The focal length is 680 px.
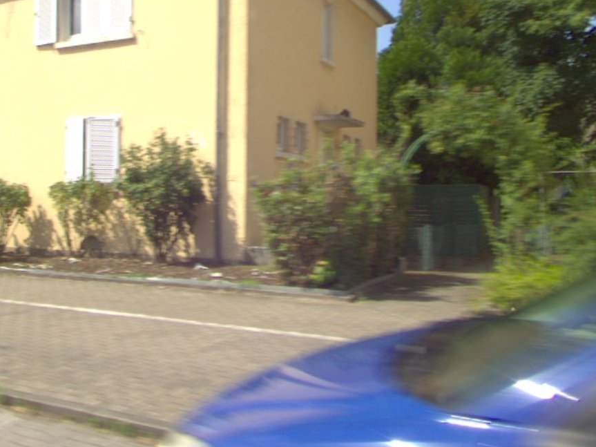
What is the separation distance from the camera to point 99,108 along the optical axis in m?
13.1

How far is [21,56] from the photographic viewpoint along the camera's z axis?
13.9 metres

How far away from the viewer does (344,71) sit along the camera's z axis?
1685cm

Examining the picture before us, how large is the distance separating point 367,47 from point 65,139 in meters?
8.86

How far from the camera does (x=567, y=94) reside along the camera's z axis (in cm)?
1928

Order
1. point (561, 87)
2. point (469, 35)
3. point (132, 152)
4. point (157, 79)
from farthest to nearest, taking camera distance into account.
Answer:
point (469, 35) > point (561, 87) > point (157, 79) > point (132, 152)

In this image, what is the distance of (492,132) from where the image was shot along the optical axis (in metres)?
10.3

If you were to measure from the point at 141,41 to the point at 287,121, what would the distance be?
3.30 meters

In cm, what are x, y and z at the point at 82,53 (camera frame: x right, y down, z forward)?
(-439, -334, 1322)

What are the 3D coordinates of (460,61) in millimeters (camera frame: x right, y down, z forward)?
(4603, -4526, 20451)

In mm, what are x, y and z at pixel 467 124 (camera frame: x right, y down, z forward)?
(2427, -1406, 10411)

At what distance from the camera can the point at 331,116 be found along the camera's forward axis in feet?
52.5

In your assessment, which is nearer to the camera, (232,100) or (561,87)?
(232,100)

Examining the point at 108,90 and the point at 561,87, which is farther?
the point at 561,87

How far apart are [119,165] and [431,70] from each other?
37.7 feet

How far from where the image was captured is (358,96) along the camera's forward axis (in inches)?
704

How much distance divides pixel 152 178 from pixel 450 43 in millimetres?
13062

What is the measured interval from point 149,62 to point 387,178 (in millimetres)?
5338

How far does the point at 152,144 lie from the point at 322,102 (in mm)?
4516

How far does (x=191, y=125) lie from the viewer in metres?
12.3

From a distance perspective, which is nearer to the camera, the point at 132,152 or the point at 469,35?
the point at 132,152

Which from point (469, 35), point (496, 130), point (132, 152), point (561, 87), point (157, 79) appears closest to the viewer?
point (496, 130)

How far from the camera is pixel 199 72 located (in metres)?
12.2
